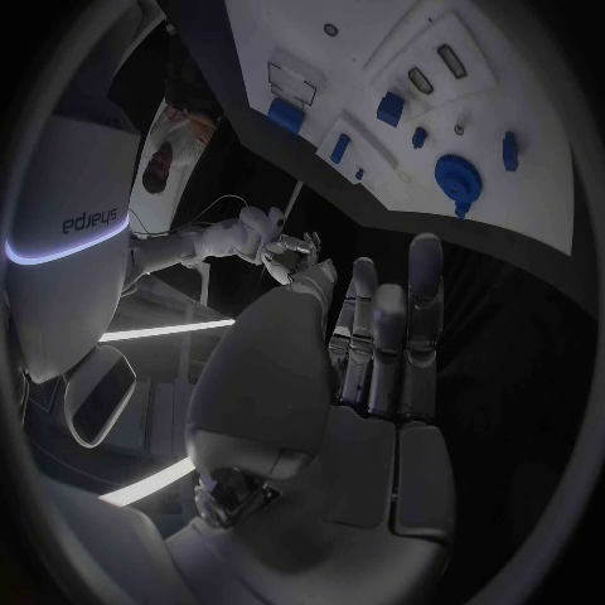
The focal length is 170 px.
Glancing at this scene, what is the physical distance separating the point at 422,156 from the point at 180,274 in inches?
55.89

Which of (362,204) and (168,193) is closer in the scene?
(362,204)

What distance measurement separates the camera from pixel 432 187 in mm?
208

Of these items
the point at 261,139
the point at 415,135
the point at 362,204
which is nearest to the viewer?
the point at 415,135

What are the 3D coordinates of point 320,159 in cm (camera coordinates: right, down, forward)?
(4.0, -29.8, 38.9)

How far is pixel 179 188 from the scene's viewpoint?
1.042m

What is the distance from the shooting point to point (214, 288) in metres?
1.157

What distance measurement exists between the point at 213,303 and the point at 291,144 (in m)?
1.086

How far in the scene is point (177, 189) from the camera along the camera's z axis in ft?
3.400

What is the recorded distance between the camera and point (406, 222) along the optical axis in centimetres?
42.0

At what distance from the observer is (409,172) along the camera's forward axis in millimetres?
220

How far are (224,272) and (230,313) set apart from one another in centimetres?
25.4

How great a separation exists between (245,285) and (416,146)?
1.234m

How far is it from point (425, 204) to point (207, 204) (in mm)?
1362

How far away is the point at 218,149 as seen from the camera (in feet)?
3.346

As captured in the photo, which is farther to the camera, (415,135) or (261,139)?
(261,139)

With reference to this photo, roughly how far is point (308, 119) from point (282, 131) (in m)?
0.136

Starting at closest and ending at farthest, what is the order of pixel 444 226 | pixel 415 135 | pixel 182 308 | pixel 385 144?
pixel 415 135, pixel 385 144, pixel 444 226, pixel 182 308

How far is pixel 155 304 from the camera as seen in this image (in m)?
1.665

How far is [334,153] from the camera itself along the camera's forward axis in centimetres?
22.0

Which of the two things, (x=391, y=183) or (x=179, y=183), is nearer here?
(x=391, y=183)

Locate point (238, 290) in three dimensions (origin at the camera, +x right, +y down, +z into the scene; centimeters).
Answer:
(-49.6, -7.3, 123.5)

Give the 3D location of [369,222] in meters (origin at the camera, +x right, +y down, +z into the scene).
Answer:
(0.261, -0.260, 0.641)
